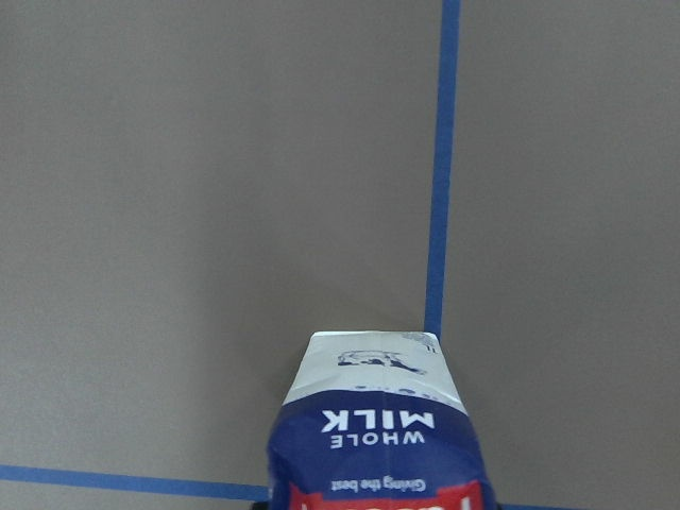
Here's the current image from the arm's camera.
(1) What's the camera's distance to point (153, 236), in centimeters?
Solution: 29.8 centimeters
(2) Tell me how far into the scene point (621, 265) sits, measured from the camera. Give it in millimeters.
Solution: 283 millimeters
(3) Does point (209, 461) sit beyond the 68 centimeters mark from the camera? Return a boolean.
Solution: false
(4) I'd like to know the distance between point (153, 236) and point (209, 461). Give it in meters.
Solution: 0.144 meters
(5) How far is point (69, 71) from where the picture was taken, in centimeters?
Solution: 29.3 centimeters
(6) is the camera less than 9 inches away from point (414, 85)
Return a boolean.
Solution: false
